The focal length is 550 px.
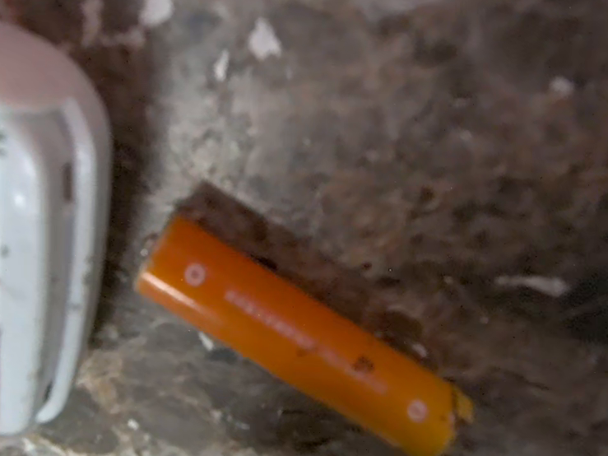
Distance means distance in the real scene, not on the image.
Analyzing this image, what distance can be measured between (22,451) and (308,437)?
5.8cm

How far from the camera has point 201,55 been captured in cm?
6.1

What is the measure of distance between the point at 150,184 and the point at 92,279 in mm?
13

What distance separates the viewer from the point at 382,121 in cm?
6.1

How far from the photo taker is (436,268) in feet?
0.224

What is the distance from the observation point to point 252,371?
0.270 feet

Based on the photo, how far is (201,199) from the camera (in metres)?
0.070

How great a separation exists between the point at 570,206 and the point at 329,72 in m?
0.030

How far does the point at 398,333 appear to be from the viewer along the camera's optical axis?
0.074 metres

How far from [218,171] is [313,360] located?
2.4 cm

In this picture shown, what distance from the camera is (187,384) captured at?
8.6 cm

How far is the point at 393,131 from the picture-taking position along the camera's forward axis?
0.201 feet

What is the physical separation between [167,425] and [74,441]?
21 millimetres

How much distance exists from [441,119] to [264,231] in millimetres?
25

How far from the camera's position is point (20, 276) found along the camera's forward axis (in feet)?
0.195

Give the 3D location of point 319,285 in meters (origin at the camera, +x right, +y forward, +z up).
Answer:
(0.002, 0.073, -0.007)

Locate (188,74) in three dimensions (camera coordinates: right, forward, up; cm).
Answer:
(-1.3, 6.2, 1.6)

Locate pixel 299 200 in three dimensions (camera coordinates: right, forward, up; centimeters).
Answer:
(-0.1, 6.7, 0.3)
